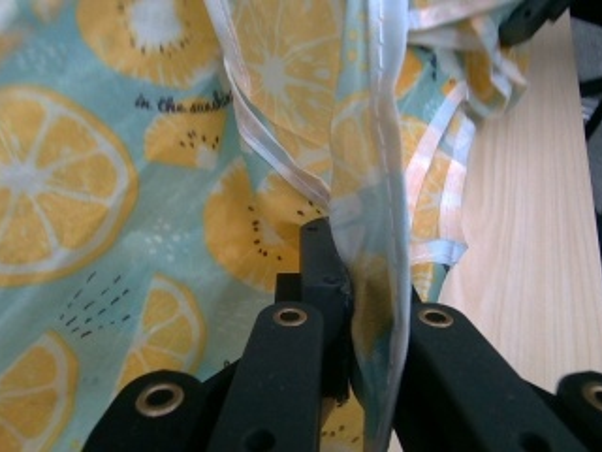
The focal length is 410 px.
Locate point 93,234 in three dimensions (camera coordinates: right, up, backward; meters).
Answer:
(-0.080, -0.003, -0.158)

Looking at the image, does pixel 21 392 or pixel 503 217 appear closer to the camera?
pixel 21 392

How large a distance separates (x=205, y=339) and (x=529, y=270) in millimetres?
156

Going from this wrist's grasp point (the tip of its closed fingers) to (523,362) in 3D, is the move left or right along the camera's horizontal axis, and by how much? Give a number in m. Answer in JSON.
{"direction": "right", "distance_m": 0.087}

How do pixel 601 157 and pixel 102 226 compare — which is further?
pixel 601 157

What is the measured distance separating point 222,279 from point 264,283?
0.016 meters

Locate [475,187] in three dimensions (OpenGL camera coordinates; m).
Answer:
(0.093, 0.021, -0.217)

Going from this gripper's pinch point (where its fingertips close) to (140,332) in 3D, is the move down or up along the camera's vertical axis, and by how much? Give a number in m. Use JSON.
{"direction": "down", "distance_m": 0.029}

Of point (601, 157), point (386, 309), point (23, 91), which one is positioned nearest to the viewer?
point (386, 309)

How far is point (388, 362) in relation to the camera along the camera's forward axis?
0.238ft

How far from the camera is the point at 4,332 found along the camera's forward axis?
0.128 m

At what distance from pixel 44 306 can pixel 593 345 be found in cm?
22.7

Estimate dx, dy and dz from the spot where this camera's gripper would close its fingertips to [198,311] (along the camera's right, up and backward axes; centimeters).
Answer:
(-4.8, -2.4, -3.7)

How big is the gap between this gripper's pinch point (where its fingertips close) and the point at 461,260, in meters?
0.105

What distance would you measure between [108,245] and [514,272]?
0.182 metres

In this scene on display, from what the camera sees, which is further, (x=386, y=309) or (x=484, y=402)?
(x=386, y=309)

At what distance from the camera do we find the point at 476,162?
22.6 cm

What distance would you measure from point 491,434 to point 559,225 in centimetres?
20.5

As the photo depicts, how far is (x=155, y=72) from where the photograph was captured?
0.618ft

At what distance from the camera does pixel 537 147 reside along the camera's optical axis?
0.790 ft

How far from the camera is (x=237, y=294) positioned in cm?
15.7

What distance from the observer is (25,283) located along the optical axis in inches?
5.45

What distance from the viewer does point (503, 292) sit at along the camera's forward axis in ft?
0.623

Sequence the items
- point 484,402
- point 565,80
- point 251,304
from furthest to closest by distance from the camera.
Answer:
point 565,80, point 251,304, point 484,402

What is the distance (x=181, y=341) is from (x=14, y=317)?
0.175ft

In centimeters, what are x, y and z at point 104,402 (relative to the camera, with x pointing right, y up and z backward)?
(-6.0, -5.4, -12.5)

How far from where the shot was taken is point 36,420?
0.117m
